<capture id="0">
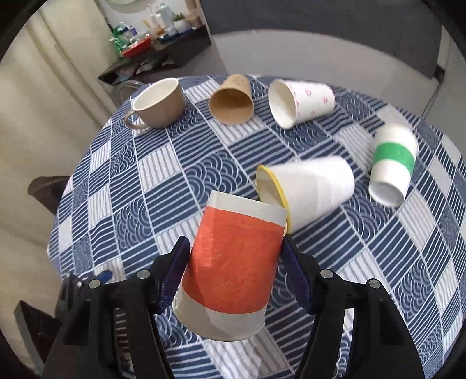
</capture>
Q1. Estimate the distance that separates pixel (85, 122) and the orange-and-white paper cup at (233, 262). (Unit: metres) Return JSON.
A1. {"estimate_m": 1.255}

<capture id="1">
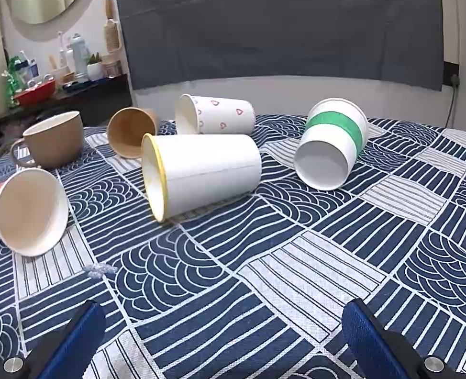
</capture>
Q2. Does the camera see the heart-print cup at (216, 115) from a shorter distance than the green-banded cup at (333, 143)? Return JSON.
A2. {"estimate": false}

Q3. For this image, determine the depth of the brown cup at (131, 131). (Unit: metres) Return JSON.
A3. {"estimate_m": 0.402}

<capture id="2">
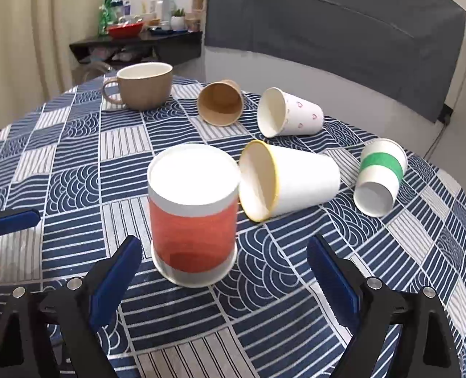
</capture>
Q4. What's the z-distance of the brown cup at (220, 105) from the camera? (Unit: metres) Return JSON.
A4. {"estimate_m": 0.346}

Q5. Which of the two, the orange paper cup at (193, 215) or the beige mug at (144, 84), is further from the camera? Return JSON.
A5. {"estimate": "beige mug"}

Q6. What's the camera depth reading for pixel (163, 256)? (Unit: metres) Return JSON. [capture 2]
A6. {"estimate_m": 0.148}

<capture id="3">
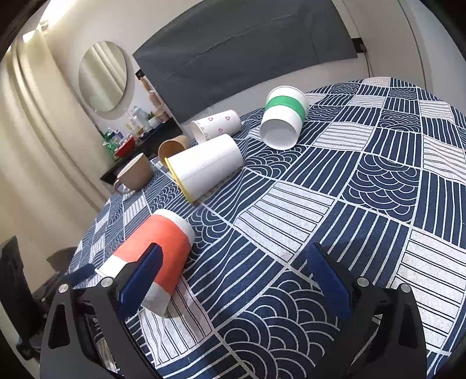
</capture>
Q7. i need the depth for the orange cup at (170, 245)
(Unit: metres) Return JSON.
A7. {"estimate_m": 0.144}

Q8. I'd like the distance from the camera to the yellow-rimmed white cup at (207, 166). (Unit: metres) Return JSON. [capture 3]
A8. {"estimate_m": 0.219}

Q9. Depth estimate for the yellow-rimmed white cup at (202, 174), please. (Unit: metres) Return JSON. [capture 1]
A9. {"estimate_m": 0.224}

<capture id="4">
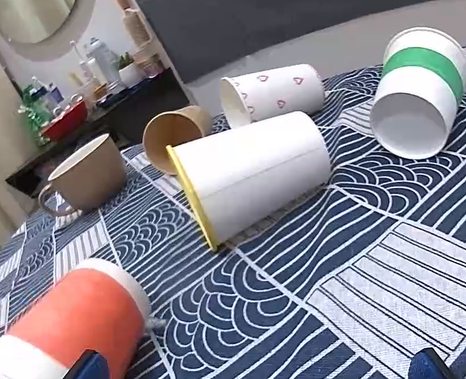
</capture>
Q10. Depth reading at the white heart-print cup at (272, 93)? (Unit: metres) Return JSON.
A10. {"estimate_m": 0.346}

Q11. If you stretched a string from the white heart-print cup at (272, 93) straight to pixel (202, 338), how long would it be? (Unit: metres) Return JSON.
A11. {"estimate_m": 0.242}

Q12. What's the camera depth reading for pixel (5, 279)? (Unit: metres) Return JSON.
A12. {"estimate_m": 0.439}

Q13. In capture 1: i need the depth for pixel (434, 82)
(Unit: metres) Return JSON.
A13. {"estimate_m": 0.825}

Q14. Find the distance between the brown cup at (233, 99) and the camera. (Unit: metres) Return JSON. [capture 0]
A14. {"estimate_m": 0.276}

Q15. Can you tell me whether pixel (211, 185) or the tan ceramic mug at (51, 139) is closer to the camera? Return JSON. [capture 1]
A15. {"estimate": "pixel (211, 185)"}

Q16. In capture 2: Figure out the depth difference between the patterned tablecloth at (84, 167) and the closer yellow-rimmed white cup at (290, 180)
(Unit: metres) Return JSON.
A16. {"estimate_m": 0.059}

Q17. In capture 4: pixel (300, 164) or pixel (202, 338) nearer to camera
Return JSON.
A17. {"estimate": "pixel (202, 338)"}

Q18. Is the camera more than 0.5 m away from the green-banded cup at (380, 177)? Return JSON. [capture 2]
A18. {"estimate": false}

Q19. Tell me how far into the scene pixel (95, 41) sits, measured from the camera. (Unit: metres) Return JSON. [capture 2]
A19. {"estimate_m": 0.730}

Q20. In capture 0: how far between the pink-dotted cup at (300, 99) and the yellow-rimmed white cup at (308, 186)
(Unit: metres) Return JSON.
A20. {"estimate_m": 0.133}

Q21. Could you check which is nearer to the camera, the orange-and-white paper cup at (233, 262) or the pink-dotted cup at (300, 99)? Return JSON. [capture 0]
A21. {"estimate": "orange-and-white paper cup"}

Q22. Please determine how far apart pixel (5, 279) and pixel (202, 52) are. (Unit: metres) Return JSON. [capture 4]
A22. {"estimate_m": 0.851}

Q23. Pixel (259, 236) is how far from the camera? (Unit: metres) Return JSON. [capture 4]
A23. {"estimate_m": 0.240}

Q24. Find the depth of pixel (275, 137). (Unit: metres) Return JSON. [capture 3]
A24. {"estimate_m": 0.232}

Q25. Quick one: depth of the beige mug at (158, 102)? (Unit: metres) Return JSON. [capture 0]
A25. {"estimate_m": 0.255}

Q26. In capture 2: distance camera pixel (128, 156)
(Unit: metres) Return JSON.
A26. {"estimate_m": 0.263}

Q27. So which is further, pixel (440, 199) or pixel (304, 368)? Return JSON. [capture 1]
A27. {"estimate": "pixel (440, 199)"}

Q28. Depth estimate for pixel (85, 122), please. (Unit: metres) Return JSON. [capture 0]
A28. {"estimate_m": 0.782}

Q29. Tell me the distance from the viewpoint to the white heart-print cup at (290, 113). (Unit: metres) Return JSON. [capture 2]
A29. {"estimate_m": 0.287}

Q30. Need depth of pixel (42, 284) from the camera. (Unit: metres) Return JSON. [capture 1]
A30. {"estimate_m": 0.185}

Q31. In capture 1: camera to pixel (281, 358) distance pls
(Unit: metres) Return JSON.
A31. {"estimate_m": 0.131}

